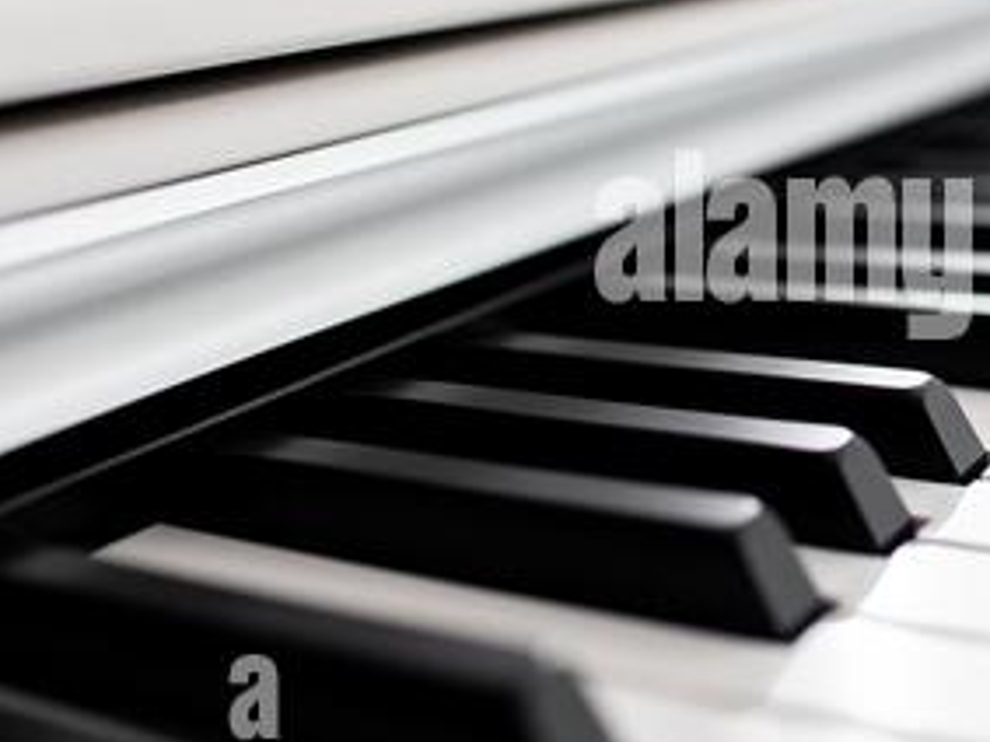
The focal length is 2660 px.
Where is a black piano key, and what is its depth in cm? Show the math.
Position in the image: (508, 530)
Opposite edges: (180, 474), (809, 586)
Apparent size = sqrt((809 - 180)^2 + (586 - 474)^2) = 639 px
True size: about 7.7 cm
Distance from the camera = focal length * true size / apparent size = 2660 * 7.7 / 639 = 32.1 cm
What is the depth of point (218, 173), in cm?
33.2
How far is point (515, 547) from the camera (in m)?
0.32
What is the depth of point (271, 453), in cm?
33.8
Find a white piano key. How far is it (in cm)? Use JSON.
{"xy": [785, 677], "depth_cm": 29.8}
